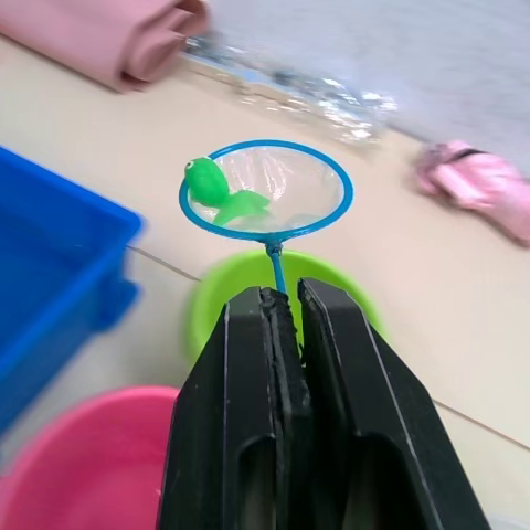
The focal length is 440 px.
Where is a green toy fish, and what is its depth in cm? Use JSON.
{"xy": [205, 177], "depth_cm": 18.1}
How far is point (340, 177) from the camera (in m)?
0.189
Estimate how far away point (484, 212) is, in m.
0.556
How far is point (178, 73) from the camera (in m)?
0.592
